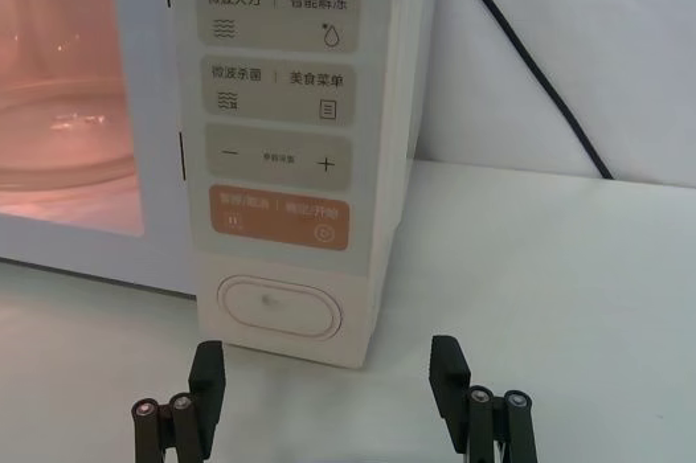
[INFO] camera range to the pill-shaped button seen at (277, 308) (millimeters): 234
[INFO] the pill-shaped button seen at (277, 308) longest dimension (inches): 2.2
